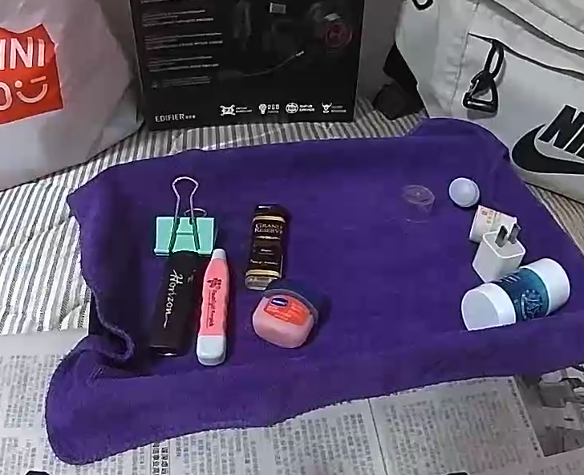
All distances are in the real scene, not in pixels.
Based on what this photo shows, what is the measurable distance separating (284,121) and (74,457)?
1.230 ft

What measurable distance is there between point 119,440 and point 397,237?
23.8 cm

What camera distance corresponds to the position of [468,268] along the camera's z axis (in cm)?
34.0

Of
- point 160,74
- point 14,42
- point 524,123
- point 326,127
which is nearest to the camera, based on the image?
point 14,42

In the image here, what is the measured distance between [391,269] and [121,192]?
20.4 centimetres

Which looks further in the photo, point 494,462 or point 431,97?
point 431,97

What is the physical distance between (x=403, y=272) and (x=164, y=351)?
168 millimetres

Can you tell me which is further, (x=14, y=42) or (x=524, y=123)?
(x=524, y=123)

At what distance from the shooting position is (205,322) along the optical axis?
0.915 feet

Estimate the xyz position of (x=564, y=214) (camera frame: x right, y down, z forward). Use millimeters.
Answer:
(253, -33, 412)

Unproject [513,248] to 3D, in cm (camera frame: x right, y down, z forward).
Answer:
(15.3, 0.2, 31.9)

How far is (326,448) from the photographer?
24.0 cm

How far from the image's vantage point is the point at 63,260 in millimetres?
341

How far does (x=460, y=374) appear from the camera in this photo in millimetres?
266

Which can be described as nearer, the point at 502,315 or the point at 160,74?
the point at 502,315

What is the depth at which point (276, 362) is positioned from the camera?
23.6cm

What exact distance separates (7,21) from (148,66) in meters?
0.157

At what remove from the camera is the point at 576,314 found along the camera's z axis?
0.269 m

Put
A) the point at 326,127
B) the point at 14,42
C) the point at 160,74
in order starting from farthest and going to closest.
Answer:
1. the point at 326,127
2. the point at 160,74
3. the point at 14,42

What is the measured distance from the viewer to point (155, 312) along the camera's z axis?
0.284 meters

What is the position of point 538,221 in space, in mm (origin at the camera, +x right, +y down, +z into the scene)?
(192, -20, 352)

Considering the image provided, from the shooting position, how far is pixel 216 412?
23.7cm

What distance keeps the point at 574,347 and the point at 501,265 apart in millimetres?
74
